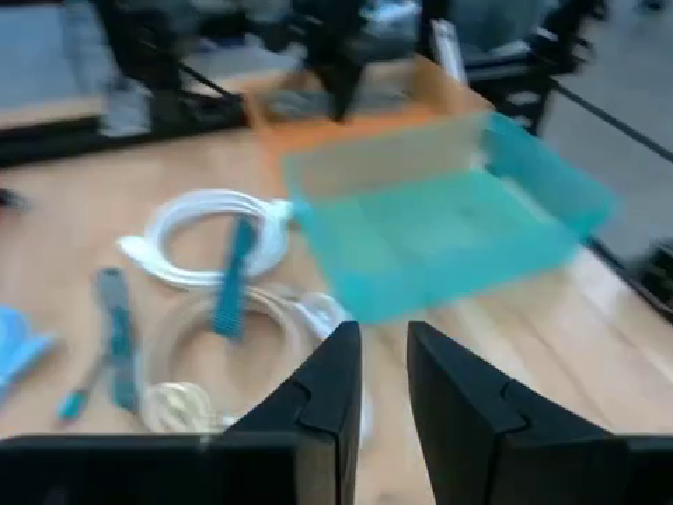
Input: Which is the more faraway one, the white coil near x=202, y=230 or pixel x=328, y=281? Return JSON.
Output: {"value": "white coil near x=202, y=230"}
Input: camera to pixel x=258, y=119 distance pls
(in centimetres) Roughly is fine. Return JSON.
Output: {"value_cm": 52}
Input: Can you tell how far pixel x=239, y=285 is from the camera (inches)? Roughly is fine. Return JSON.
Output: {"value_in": 14}
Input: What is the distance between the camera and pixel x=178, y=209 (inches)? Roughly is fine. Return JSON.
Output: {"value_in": 18}
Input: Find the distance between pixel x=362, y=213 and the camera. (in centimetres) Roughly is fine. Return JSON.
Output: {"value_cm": 48}
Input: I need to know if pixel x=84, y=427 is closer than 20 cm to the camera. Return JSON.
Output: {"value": false}
